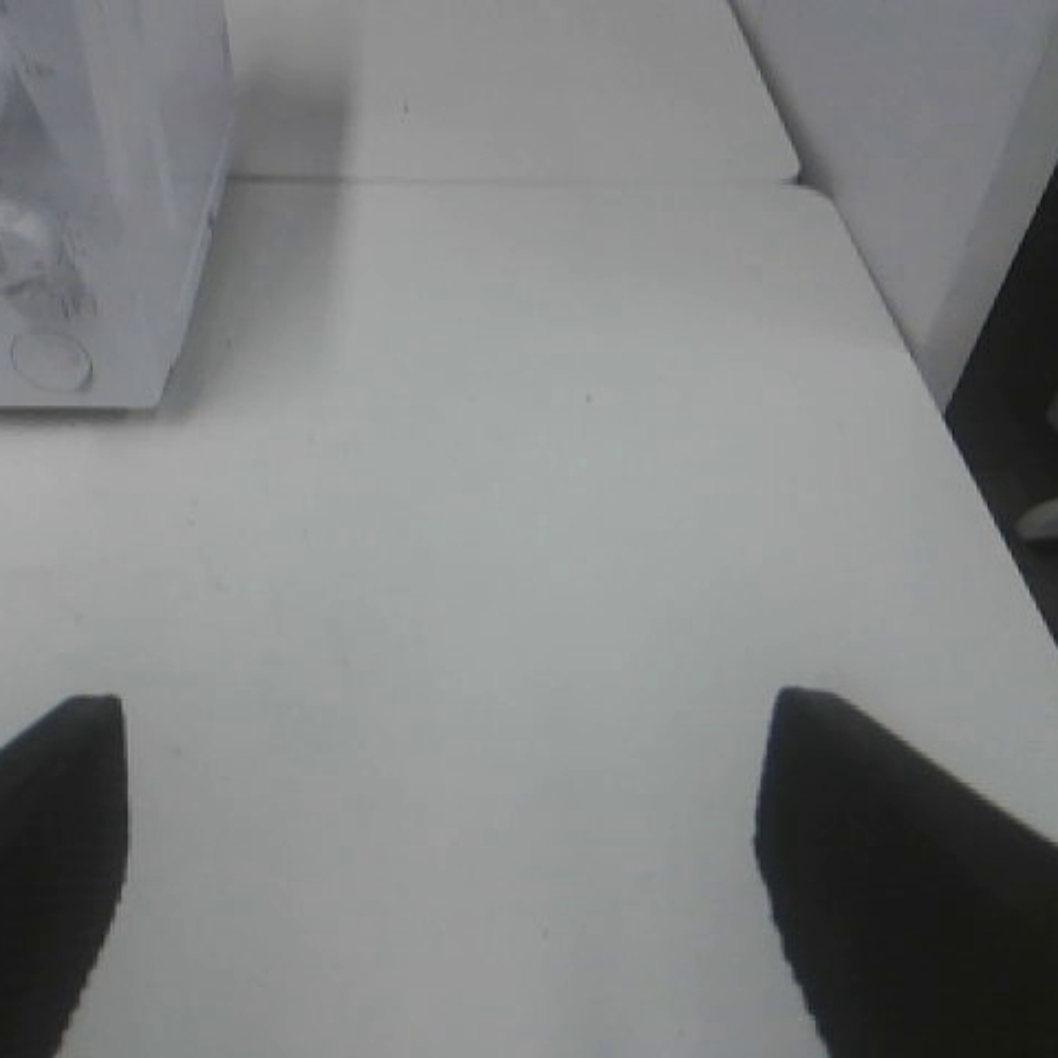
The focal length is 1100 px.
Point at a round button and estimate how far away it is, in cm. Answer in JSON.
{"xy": [51, 362], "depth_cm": 52.1}
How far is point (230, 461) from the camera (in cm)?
53.8
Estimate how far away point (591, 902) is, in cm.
38.2
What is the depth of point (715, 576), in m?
0.491
